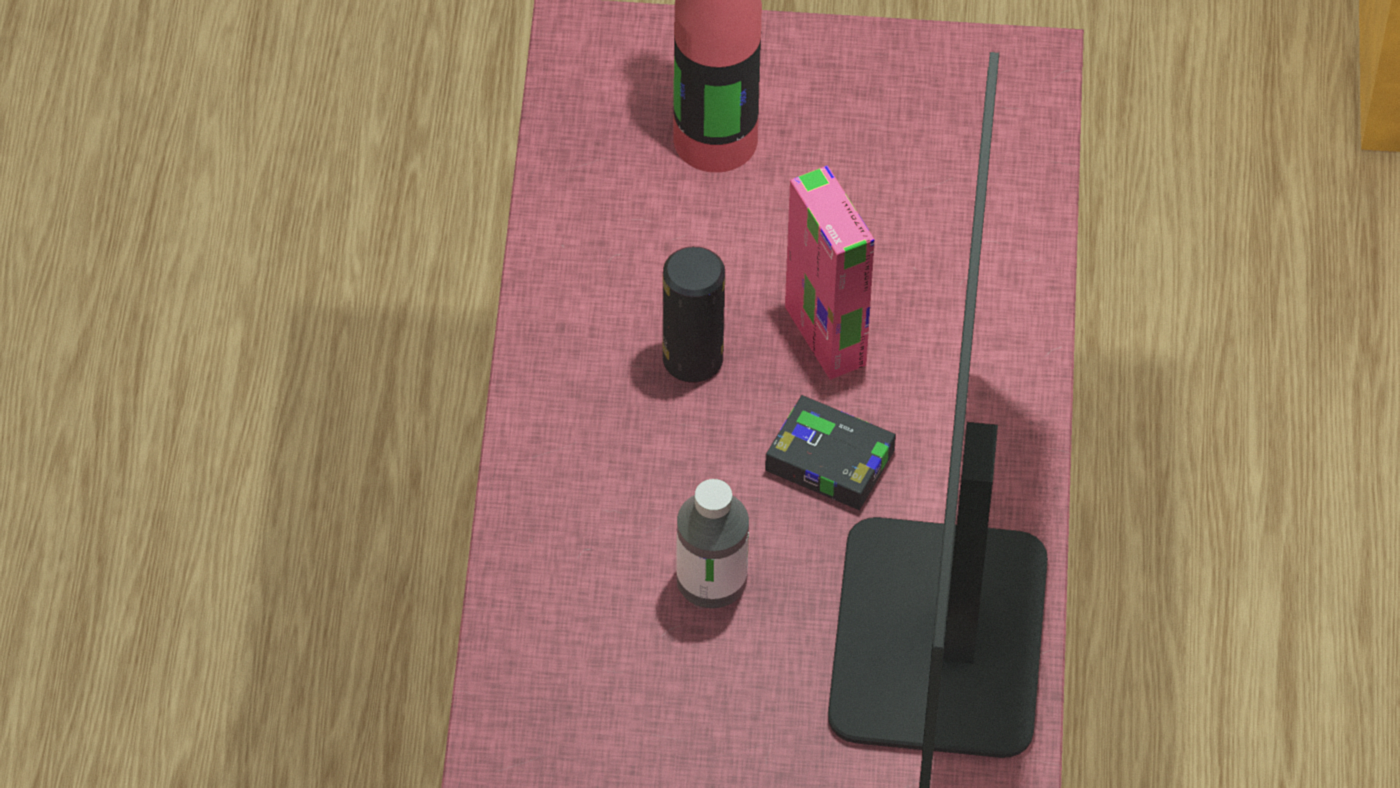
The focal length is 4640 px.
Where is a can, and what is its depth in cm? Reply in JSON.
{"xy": [693, 314], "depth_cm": 392.8}
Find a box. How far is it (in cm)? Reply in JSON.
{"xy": [830, 452], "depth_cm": 394.3}
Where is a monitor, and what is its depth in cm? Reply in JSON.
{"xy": [978, 598], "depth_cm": 376.1}
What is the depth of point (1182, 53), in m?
5.44
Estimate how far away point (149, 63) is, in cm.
541.6
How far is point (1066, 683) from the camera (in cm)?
494.2
